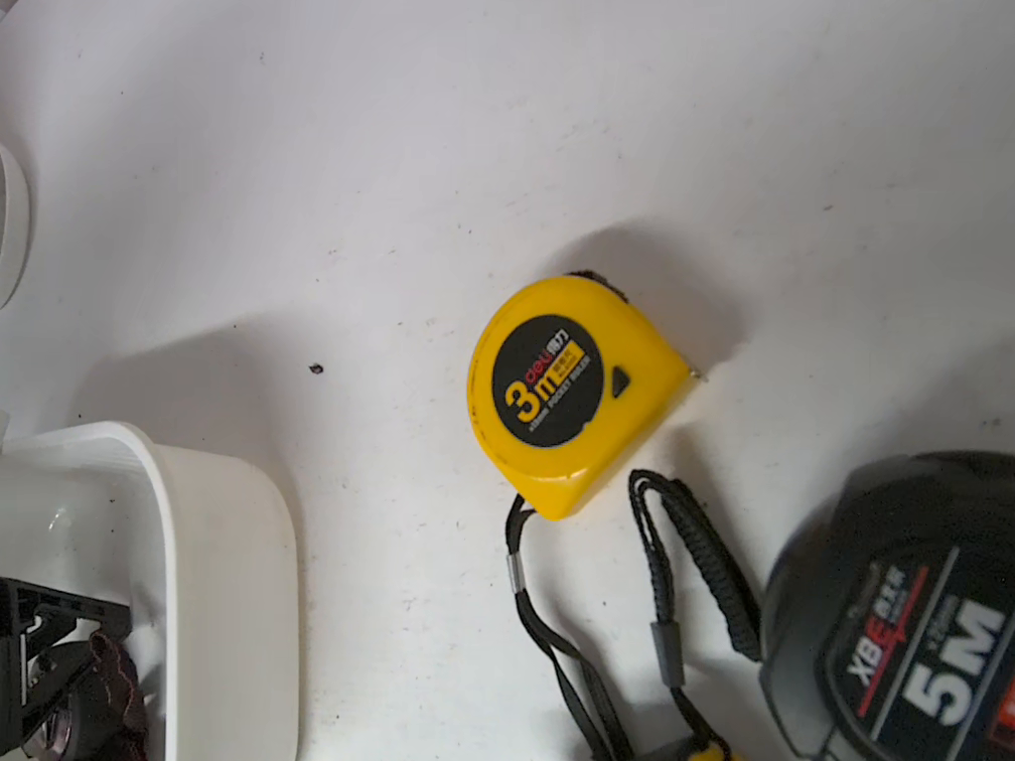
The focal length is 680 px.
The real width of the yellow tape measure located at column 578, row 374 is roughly 2.2 in.
